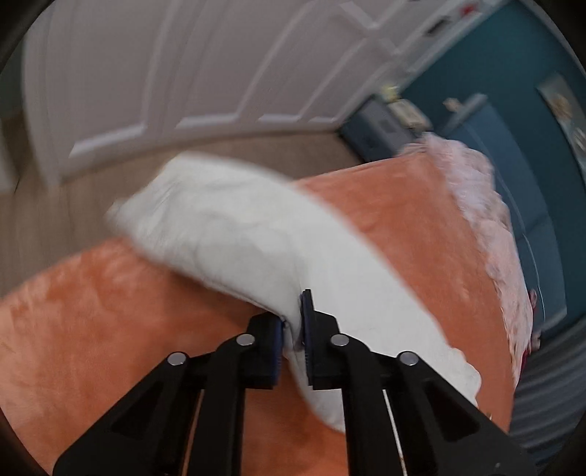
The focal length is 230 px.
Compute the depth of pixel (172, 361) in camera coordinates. 6.1 cm
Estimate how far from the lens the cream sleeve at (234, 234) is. 13.1 cm
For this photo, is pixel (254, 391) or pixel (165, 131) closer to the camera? pixel (254, 391)
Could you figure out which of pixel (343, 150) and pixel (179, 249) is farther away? pixel (343, 150)
